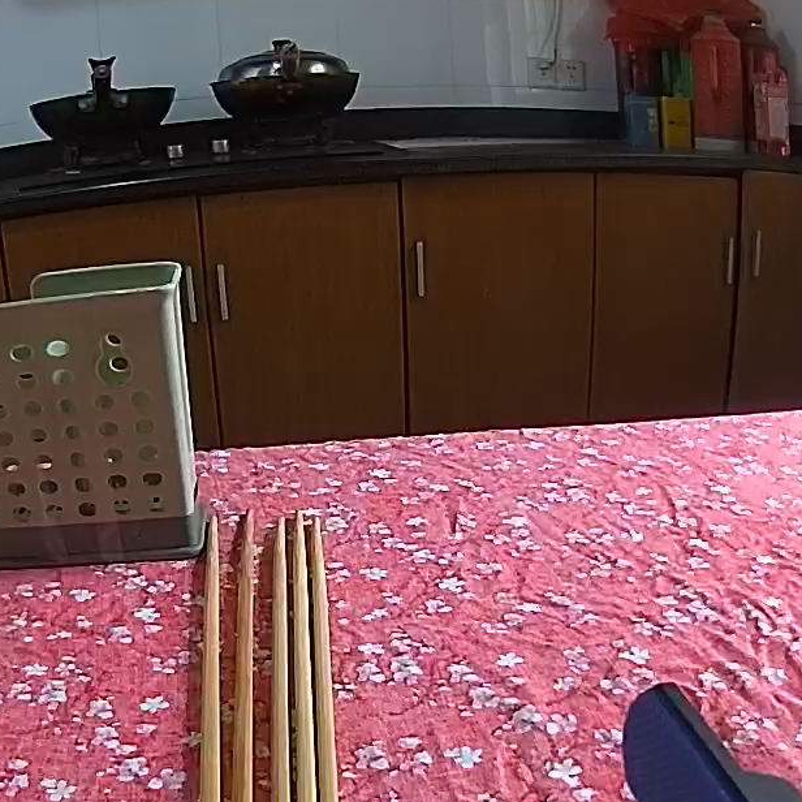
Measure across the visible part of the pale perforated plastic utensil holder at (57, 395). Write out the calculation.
True size ~ 15.6 cm
Edge pixels: (42, 275), (71, 561)
Size in the image = sqrt((71 - 42)**2 + (561 - 275)**2) = 287 px
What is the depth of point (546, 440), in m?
0.540
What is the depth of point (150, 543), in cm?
42.1
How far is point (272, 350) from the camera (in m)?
1.564
